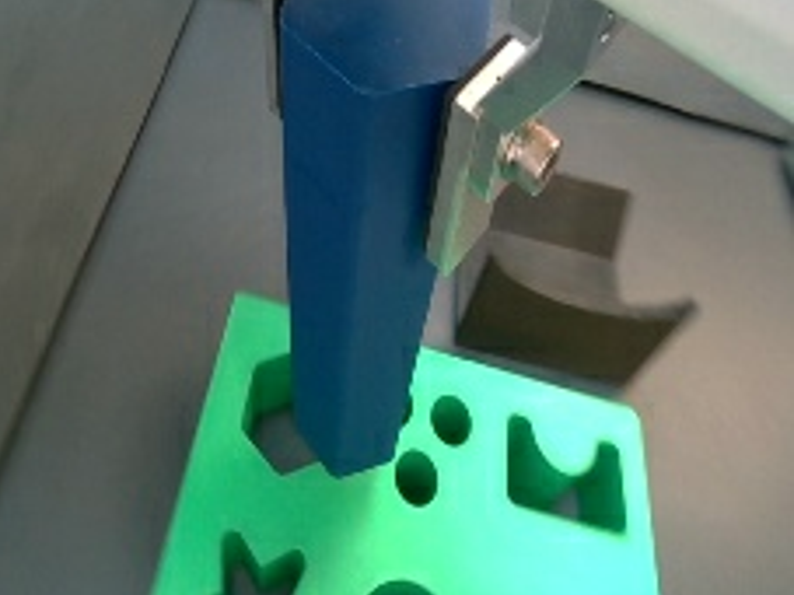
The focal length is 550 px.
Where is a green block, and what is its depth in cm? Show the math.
Location: (508, 519)
Edges: (180, 504), (645, 504)
Size in pixels = 645 - 180 = 465 px
Physical size ~ 23.4 cm
Distance = focal length * physical size / size in pixels = 550 * 23.4 / 465 = 27.7 cm
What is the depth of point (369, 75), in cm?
12.0
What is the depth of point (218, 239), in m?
0.39
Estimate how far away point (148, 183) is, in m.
0.40
